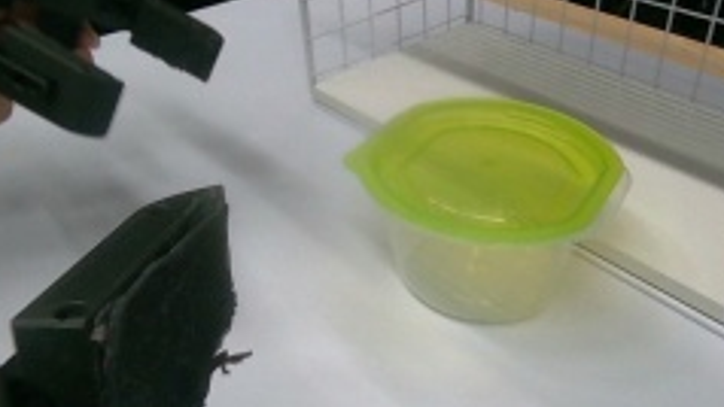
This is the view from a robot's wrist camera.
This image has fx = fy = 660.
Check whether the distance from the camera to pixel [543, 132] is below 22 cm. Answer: no
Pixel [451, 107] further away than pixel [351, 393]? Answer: yes
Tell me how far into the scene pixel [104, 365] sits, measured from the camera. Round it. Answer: ~7 cm
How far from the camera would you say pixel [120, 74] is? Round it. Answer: ~50 cm
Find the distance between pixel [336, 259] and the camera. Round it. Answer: ~32 cm
